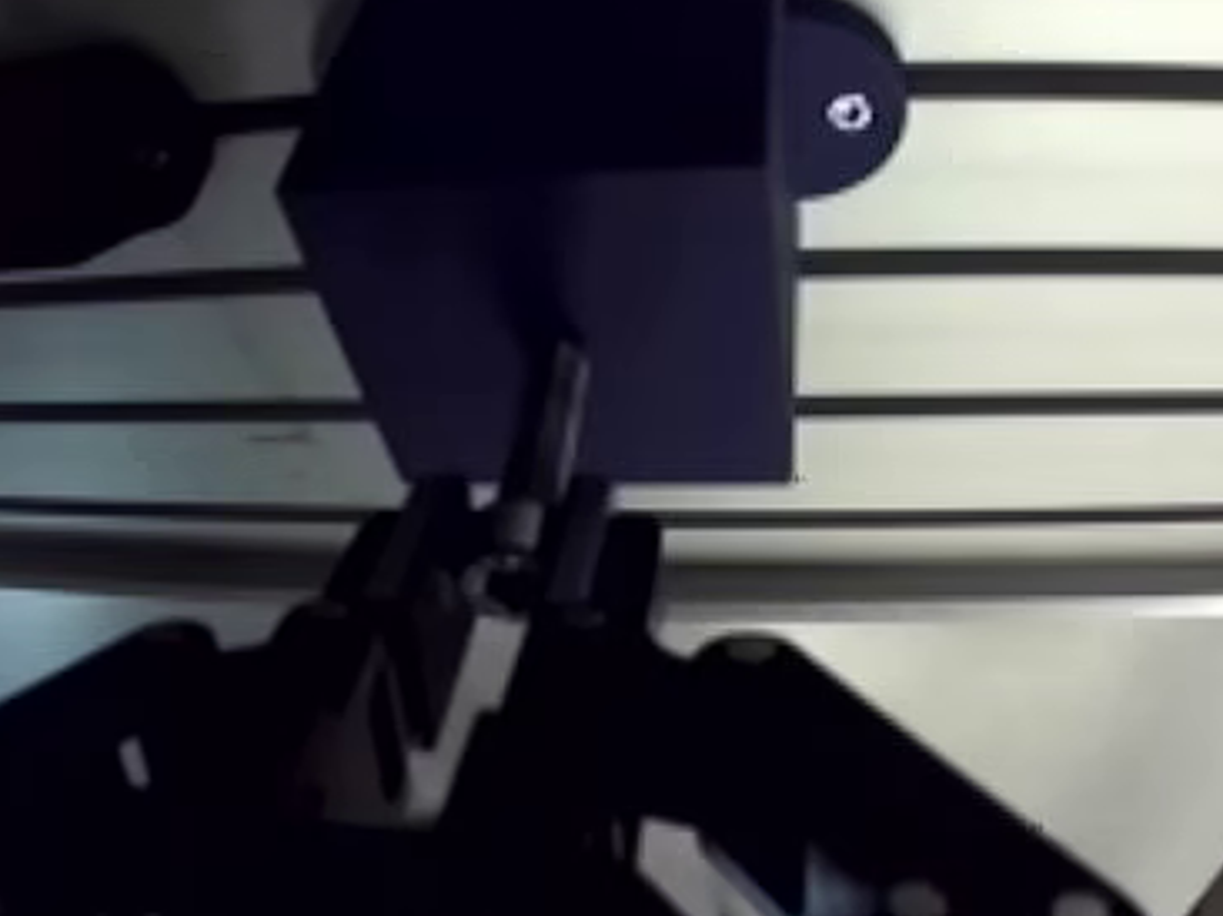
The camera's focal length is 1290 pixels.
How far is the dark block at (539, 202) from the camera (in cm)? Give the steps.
Real size ≈ 7.6 cm
Opposite edges: (282, 202), (790, 202)
Size in the image = 790 − 282 = 508 px
Depth = focal length × real size ÷ size in the image = 1290 × 7.6 ÷ 508 = 19.3 cm
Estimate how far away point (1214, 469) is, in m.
0.34
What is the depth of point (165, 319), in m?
0.31
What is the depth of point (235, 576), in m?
0.39
